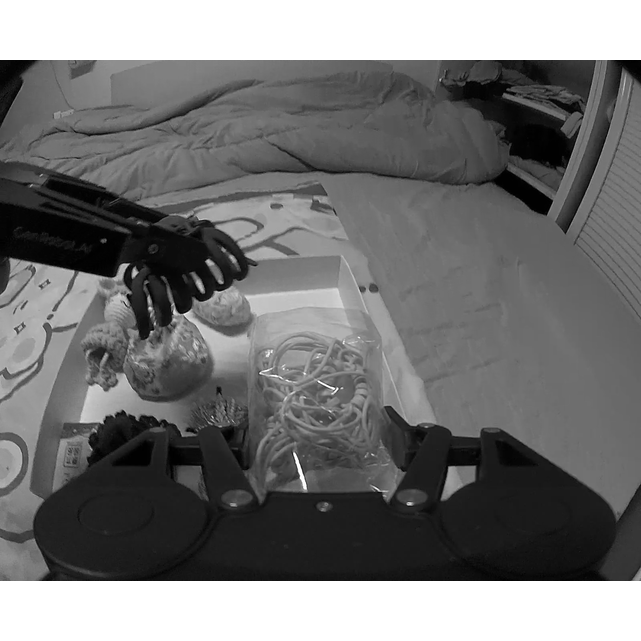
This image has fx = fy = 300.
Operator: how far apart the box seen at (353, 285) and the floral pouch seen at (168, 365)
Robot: about 204 mm
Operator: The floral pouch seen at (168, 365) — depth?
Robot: about 248 mm
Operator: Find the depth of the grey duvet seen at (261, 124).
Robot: about 626 mm
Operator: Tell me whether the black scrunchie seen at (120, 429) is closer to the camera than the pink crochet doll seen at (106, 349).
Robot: yes
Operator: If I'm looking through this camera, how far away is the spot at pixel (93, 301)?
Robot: about 278 mm
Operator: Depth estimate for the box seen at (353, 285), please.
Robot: about 316 mm
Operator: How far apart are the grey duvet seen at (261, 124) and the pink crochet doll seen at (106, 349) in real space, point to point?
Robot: about 690 mm
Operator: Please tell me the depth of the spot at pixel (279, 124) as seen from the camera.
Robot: about 638 mm
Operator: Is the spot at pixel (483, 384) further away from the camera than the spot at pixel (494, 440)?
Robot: yes
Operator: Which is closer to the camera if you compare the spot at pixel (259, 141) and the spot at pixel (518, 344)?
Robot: the spot at pixel (518, 344)
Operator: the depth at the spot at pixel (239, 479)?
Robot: about 62 mm
